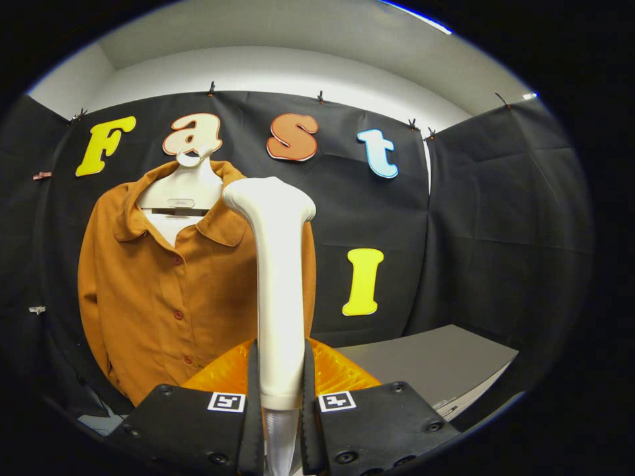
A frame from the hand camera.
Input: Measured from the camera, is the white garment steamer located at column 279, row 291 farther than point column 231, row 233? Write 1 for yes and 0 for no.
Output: 0
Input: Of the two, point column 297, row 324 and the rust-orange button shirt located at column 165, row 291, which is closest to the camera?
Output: point column 297, row 324
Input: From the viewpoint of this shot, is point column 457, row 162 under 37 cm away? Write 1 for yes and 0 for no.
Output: 0
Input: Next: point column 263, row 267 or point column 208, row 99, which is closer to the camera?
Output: point column 263, row 267
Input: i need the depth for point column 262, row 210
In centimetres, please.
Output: 14 cm
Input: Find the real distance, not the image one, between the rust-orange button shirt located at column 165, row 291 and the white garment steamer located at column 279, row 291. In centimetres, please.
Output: 25 cm
